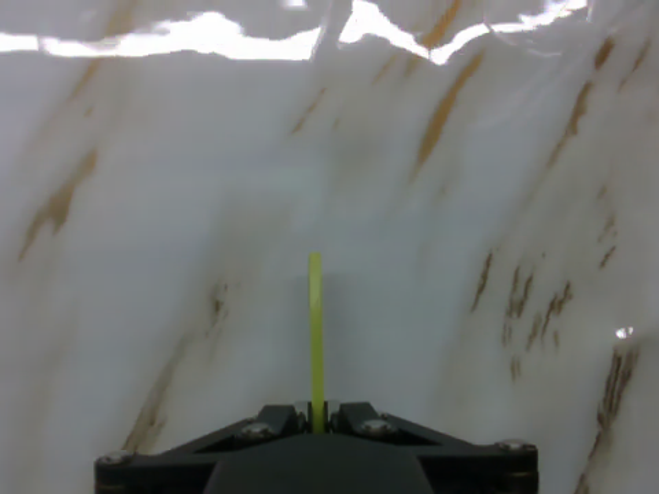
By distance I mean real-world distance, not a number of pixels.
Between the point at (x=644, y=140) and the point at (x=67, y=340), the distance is 28.9 cm.
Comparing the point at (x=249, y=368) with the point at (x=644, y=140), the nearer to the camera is the point at (x=249, y=368).
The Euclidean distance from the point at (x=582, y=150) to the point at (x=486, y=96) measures 5.5 cm.
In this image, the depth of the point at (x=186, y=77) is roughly 29.0 cm.
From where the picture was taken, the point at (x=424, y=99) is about 30.3 cm away.
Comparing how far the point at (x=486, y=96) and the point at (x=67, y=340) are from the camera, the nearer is the point at (x=67, y=340).
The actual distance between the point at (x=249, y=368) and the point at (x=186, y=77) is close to 13.7 cm.
